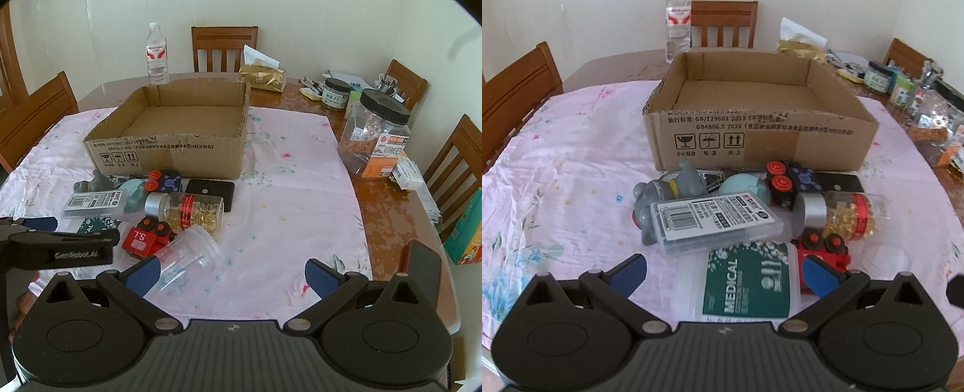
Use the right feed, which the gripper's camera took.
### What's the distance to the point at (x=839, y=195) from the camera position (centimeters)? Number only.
19.5

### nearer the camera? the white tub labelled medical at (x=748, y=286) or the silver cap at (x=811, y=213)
white tub labelled medical

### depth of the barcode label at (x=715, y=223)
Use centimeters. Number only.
16.0

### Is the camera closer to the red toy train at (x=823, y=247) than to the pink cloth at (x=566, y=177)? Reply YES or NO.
YES.

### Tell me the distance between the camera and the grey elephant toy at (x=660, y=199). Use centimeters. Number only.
18.8

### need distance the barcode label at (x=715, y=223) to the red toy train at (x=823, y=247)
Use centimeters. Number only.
9.1

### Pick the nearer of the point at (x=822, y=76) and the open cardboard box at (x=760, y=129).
open cardboard box at (x=760, y=129)

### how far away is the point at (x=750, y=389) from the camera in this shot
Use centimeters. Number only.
3.7

